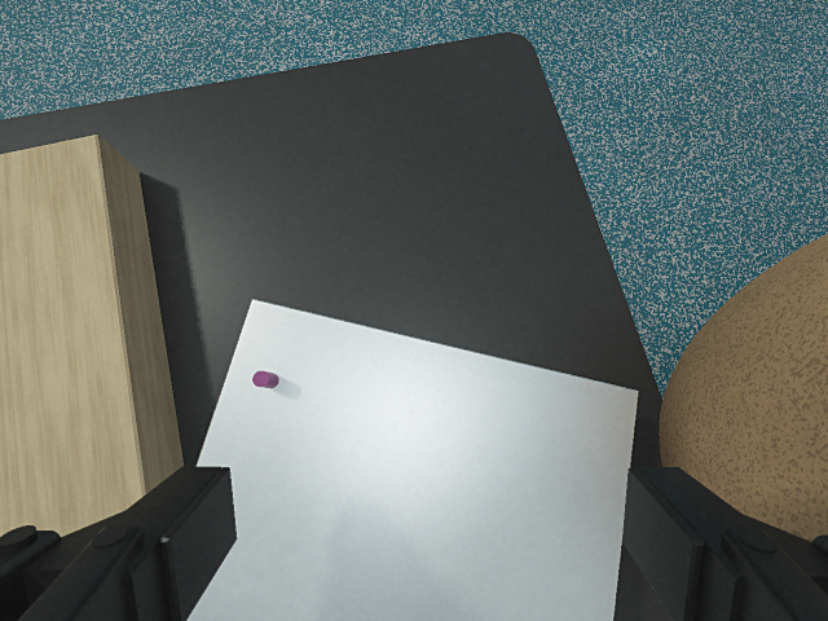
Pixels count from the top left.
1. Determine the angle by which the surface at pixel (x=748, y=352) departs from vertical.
~7 degrees.
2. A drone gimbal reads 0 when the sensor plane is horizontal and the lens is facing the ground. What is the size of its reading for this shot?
~13 degrees.
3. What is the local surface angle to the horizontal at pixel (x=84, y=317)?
~0 degrees.
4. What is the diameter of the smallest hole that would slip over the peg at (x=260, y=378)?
~5 millimetres.
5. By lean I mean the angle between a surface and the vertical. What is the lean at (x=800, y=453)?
~1 degree.
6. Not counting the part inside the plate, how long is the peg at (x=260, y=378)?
~11 millimetres.
